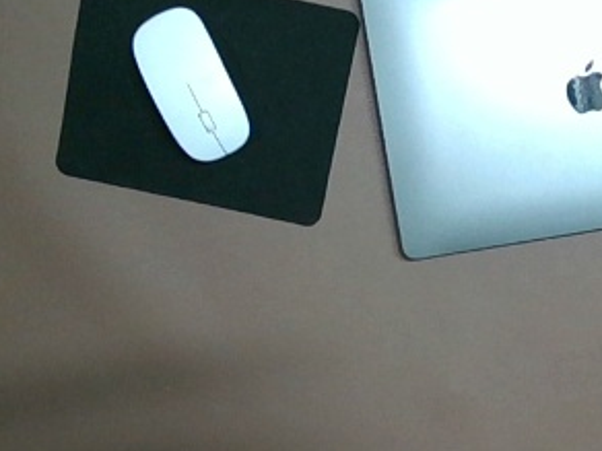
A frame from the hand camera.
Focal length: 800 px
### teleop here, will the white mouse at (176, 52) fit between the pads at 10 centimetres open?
yes

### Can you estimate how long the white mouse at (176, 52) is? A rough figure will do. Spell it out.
eleven centimetres

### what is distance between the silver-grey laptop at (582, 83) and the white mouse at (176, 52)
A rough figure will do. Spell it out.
thirty centimetres

